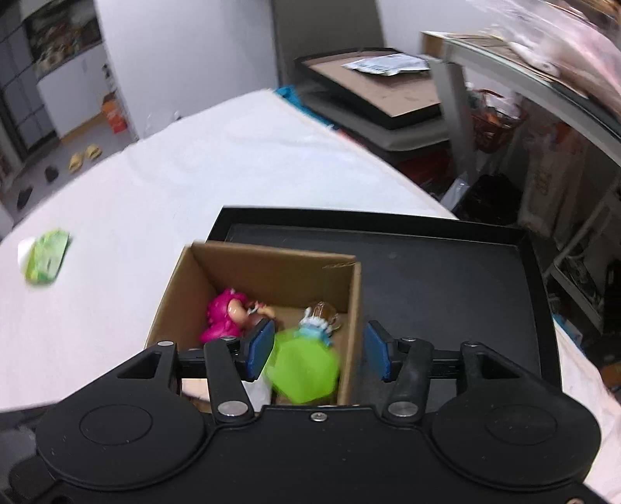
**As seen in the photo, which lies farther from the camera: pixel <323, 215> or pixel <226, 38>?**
I'd go with pixel <226, 38>.

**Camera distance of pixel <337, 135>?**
Around 47.3 cm.

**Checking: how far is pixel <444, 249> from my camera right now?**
It's roughly 32.2 cm from the lens.

